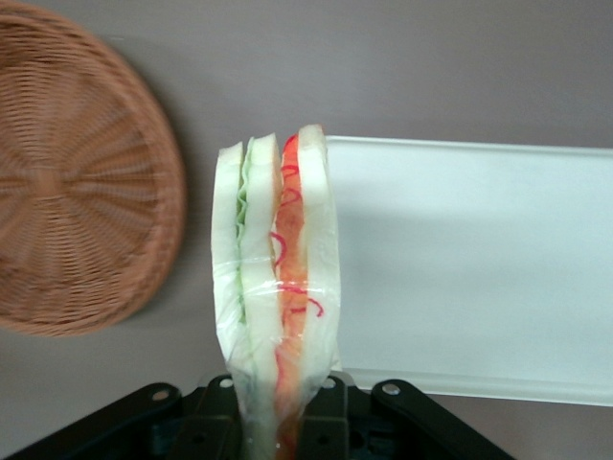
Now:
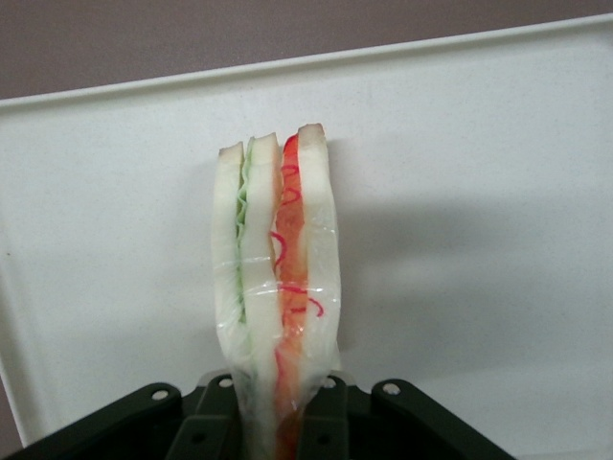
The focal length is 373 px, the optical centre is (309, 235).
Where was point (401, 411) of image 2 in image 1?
on the gripper
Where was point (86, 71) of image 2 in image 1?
[390, 126]
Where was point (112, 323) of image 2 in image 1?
[359, 268]
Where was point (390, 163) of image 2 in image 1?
[543, 208]
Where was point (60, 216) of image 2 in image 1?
[350, 202]
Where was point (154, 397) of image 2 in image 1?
on the gripper
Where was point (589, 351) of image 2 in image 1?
out of view
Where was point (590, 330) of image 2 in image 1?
out of view
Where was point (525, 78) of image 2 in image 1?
out of view
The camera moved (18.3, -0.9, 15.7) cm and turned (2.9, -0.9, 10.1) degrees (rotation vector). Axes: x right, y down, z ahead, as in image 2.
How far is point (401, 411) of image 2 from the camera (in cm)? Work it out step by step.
Match in image 1: it moves with the camera, so can't triangulate
Estimated depth ~ 10.1 cm
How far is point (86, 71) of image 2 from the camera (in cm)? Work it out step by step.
Match in image 1: (390, 126)
Lens distortion: small
Corrected for the turn = (390, 126) rotated by (-2.9, 0.9, -10.1) degrees = (376, 133)
Parallax in x = 376 - 86 = 290 px
Pixels from centre = 376 - 309 = 67 px
Depth = (focal length * move right - pixels from centre * move ahead) / parallax = (373 * 18.3 - 67 * 15.7) / 290 = (6825.9 - 1051.9) / 290 = 5774 / 290 = 19.9 cm
